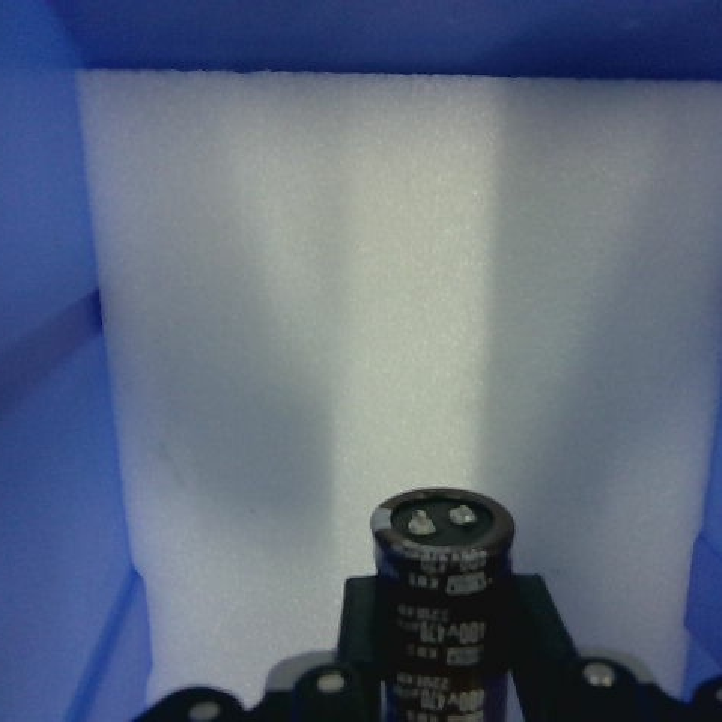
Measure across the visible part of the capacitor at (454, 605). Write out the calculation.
True size: about 2.6 cm
Endpoints: (379, 605), (506, 605)
Size in pixels = 506 - 379 = 127 px
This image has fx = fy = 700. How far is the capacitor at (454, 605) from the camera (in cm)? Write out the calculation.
Distance from the camera = focal length * true size / size in pixels = 700 * 2.6 / 127 = 14.3 cm
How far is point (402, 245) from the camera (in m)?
0.200
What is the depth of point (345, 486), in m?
0.218
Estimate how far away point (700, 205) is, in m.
0.207
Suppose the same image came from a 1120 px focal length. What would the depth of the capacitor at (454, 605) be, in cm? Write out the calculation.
Distance from the camera = focal length * true size / size in pixels = 1120 * 2.6 / 127 = 22.9 cm
